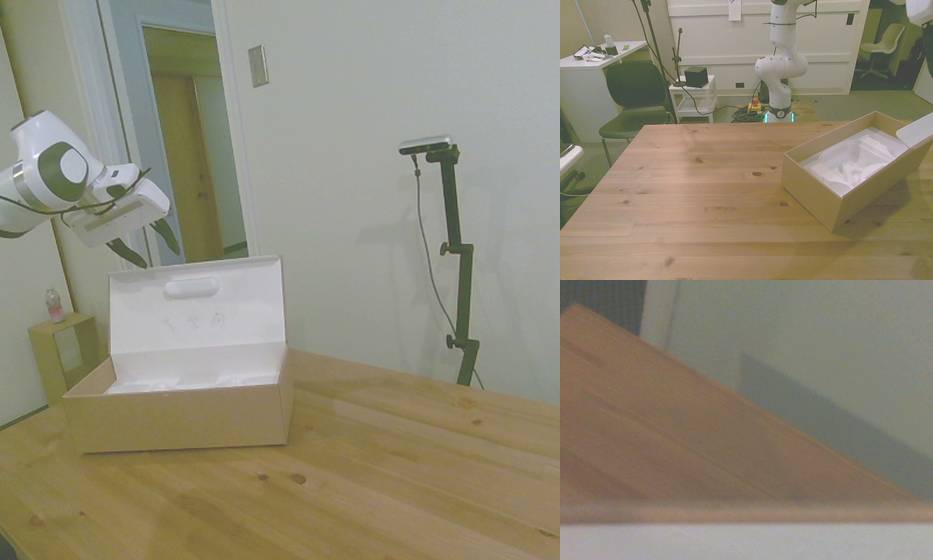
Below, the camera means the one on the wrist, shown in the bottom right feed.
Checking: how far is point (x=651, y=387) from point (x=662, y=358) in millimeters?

roughly 34 mm

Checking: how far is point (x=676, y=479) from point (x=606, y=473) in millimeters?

roughly 55 mm

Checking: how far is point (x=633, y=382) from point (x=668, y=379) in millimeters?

roughly 31 mm

